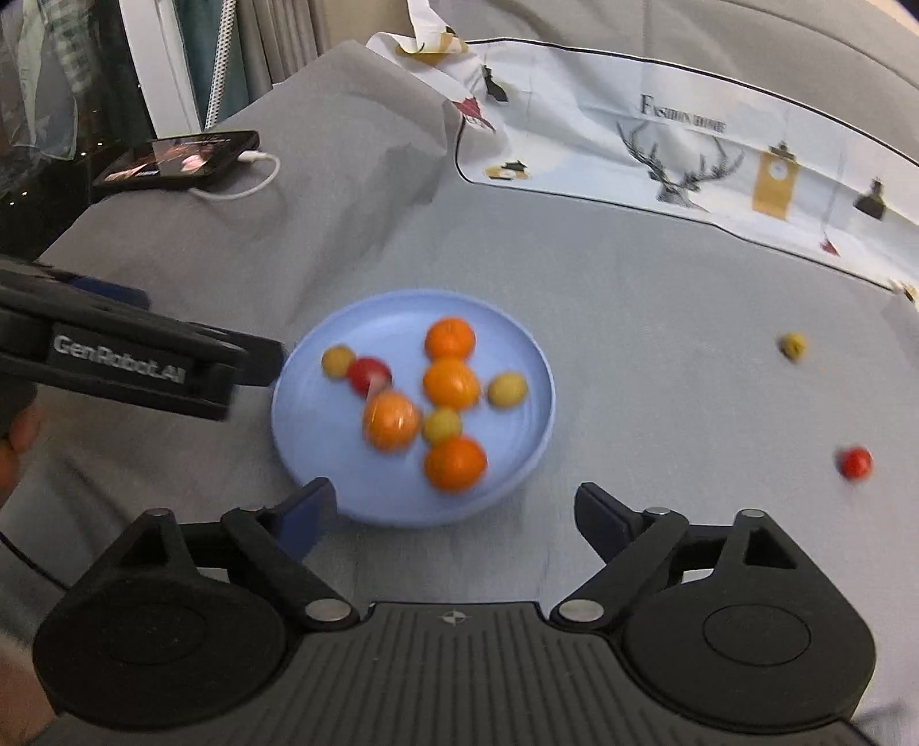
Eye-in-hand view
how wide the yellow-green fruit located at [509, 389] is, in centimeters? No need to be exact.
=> 3 cm
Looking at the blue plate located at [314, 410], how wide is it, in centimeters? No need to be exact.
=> 20 cm
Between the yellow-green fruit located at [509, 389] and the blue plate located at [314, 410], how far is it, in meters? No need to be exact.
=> 0.14 m
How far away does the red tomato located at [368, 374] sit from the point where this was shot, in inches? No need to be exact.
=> 12 in
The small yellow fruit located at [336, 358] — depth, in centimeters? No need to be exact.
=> 32 cm
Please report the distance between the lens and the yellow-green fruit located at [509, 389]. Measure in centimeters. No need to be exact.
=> 30 cm
